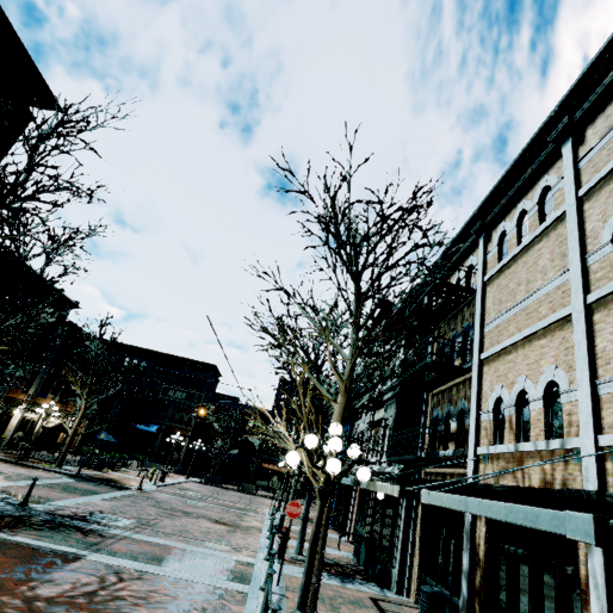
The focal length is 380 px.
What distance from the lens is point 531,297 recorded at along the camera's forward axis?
866cm

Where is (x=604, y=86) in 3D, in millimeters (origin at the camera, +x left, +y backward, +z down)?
(-6173, -7487, -4552)

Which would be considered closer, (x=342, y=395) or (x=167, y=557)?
(x=342, y=395)

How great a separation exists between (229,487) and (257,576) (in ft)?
105

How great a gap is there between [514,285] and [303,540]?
11917 millimetres

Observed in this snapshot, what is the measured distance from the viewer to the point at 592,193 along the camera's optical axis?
7358 millimetres

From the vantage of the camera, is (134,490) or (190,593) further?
(134,490)

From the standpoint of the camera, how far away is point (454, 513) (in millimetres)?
10199

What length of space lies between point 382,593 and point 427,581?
153 centimetres

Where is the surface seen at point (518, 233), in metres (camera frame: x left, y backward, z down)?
(-5.88, -10.18, -2.03)

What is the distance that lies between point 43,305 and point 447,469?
15710 millimetres

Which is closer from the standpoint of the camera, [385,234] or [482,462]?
[385,234]

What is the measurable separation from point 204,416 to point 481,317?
1523 cm

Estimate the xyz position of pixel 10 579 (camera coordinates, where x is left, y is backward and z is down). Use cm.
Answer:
(561, -768, 519)

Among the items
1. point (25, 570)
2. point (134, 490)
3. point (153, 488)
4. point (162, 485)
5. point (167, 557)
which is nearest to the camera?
point (25, 570)

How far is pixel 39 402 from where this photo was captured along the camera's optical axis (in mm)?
30900

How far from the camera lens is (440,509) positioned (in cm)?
1113

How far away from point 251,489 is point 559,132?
38726mm

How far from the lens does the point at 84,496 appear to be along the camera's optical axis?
17816mm

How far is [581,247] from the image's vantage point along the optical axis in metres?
7.15

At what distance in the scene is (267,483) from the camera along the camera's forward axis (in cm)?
4647

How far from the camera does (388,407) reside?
1866 centimetres

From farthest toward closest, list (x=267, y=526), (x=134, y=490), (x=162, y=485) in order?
(x=162, y=485) → (x=134, y=490) → (x=267, y=526)
